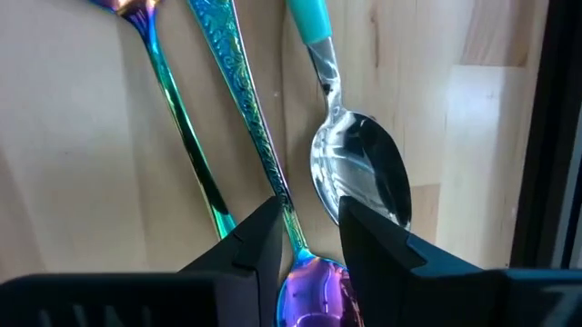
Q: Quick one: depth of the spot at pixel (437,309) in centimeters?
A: The spot at pixel (437,309) sits about 5.1 cm away.
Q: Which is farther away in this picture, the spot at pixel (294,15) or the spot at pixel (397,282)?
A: The farther one is the spot at pixel (294,15).
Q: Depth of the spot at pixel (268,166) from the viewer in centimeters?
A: 11.5 cm.
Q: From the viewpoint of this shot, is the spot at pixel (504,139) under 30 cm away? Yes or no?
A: yes
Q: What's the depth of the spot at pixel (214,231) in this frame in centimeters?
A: Roughly 11.9 cm.
